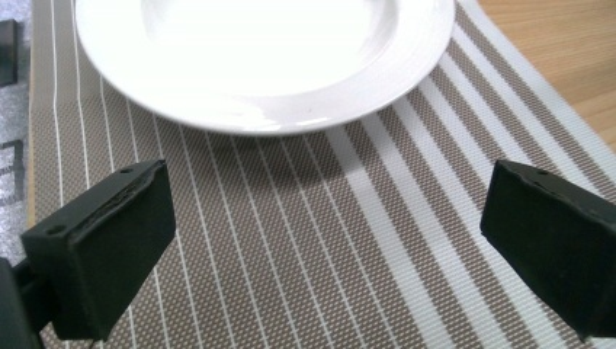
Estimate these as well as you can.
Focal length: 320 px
The camera is separated from the surface at <336, 74> by 18.9cm.
Comparing the surface at <66, 138> with the surface at <531, 76>, the object at greater depth is the surface at <531, 76>.
Measured point to point, the surface at <531, 76> and the surface at <461, 327> are 16.6cm apart.
The surface at <47, 90> appears at a camera distance of 18.6cm.
Comparing how far the surface at <461, 327> and the surface at <193, 61> are from the camera, the farther is the surface at <193, 61>.
The estimated depth of the surface at <315, 182> from the camera is 16.5cm.
